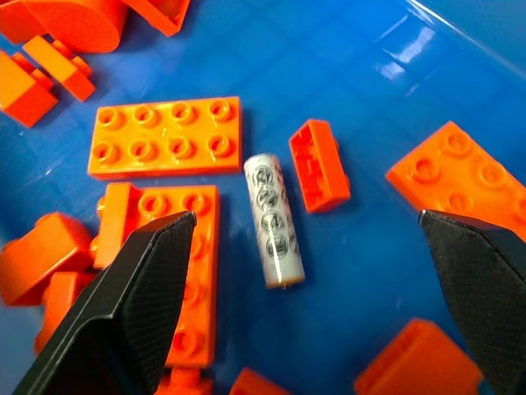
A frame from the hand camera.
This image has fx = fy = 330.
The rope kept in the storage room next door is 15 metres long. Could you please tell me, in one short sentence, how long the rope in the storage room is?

The rope in the storage room is 15 metres long.

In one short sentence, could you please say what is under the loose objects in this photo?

The loose objects are on a shiny blue surface.

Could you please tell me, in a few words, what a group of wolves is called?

A pack

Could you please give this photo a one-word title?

Bricks

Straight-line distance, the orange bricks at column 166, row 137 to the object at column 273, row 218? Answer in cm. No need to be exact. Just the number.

6

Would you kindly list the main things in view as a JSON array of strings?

["orange toy bricks", "small white cylinder with dark markings", "blue surface", "black gripper fingers"]

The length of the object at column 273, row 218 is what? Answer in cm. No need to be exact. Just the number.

5

